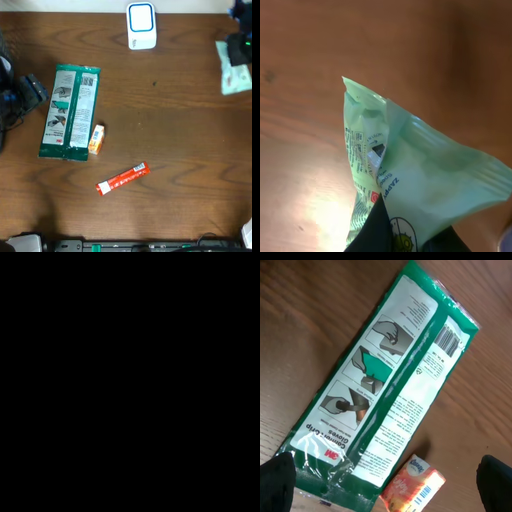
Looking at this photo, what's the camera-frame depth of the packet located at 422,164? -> ~3.1 inches.
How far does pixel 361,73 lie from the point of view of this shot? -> ~12.1 inches.
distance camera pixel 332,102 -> ~12.3 inches.
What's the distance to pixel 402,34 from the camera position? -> ~11.7 inches.
